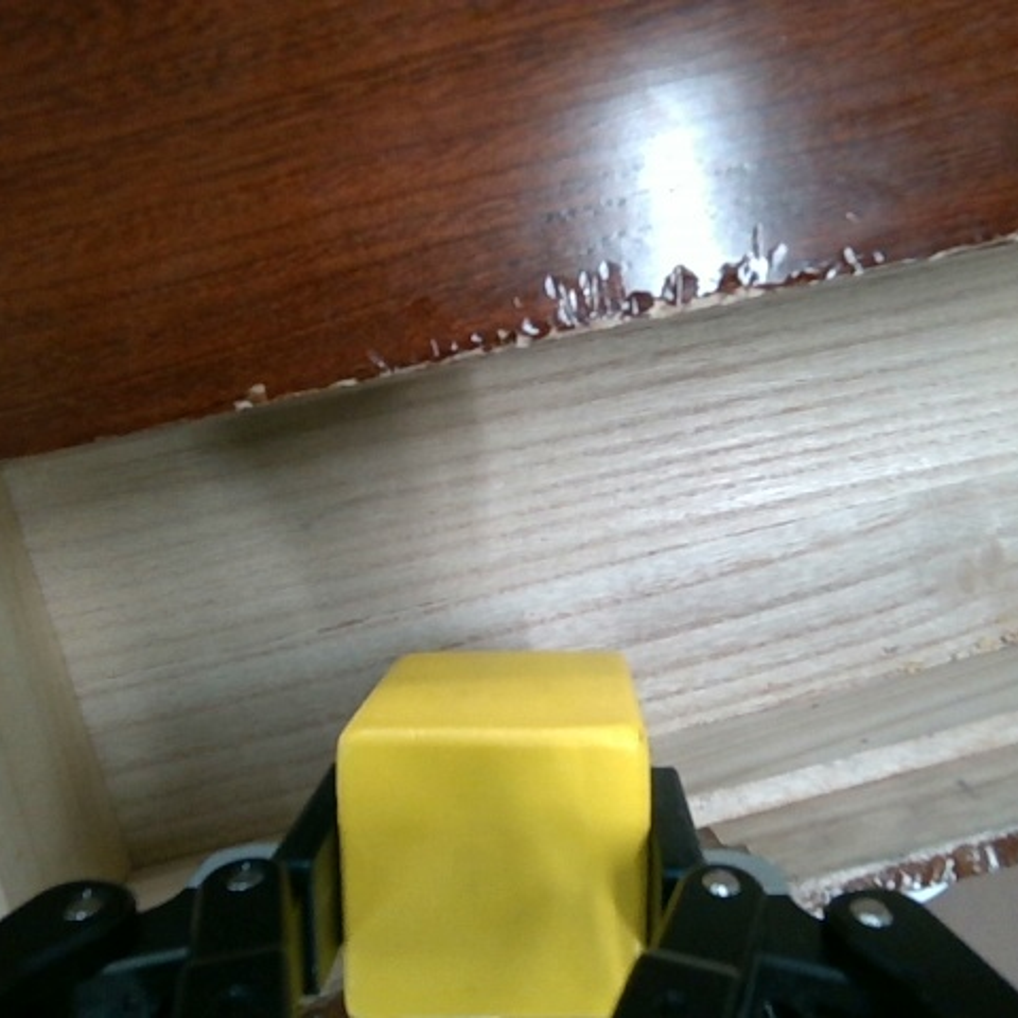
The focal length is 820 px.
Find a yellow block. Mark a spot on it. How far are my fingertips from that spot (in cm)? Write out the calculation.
Where the fingertips would meet: pixel (509, 811), depth ≈ 16.4 cm
Yellow block: pixel (495, 785), depth ≈ 13.1 cm
Ahead = object depth − fingertip depth = 13.1 − 16.4 = -3.3 cm
Right of the fingertips ≈ 0.0 cm
Down from the fingertips ≈ -1.6 cm
Distance = √(ahead² + right² + down²) = √((-3.3)² + 0.0² + (-1.6)²) = 3.7 cm
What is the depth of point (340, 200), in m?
0.139
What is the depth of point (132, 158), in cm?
13.6
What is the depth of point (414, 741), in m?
0.131
